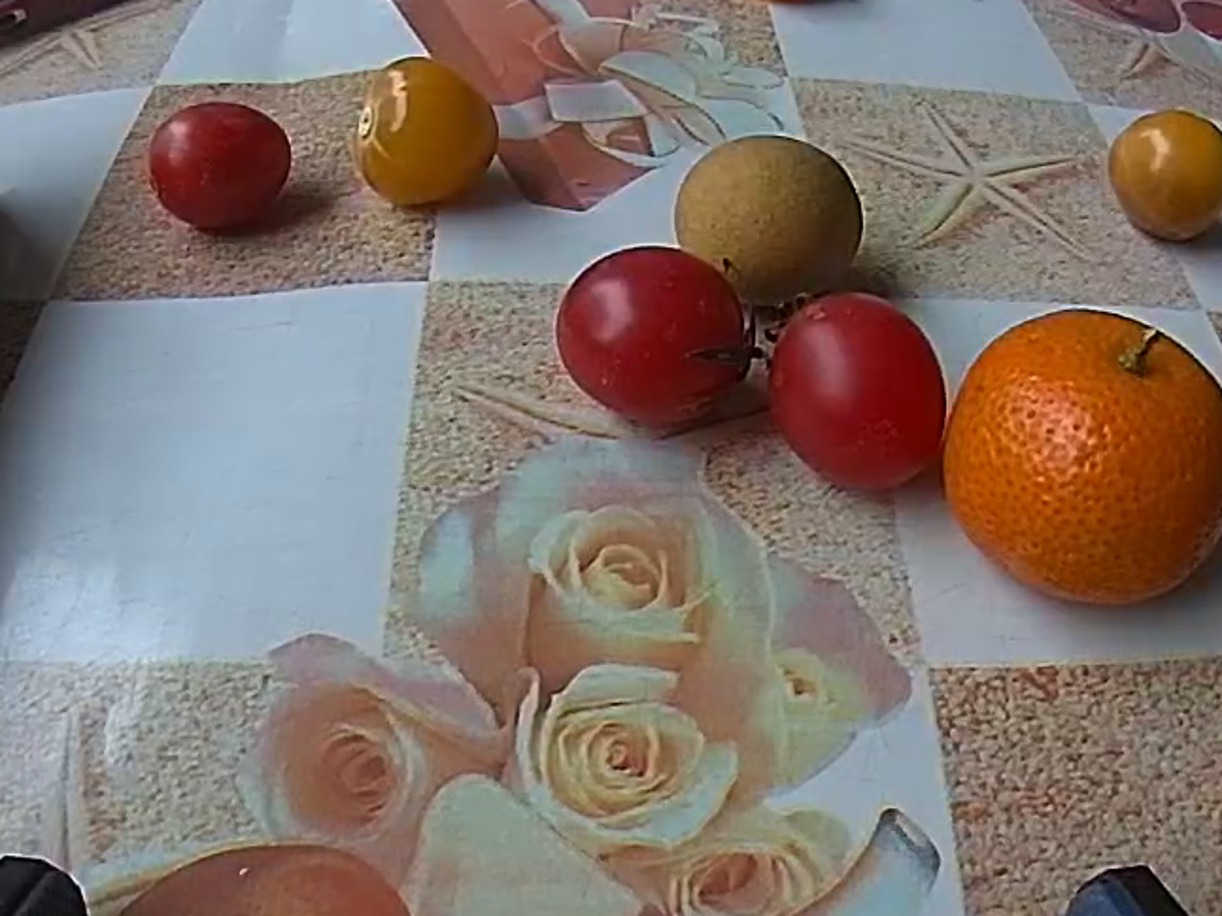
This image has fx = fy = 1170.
width of the small red tomato at (858, 393) in scene = 2.3 centimeters
the small red tomato at (858, 393) distance from the brown round fruit at (763, 204) = 3.5 centimeters
the brown round fruit at (763, 204) range from camera = 15.9 centimeters
distance camera to the small red tomato at (858, 393) = 14.2 centimeters
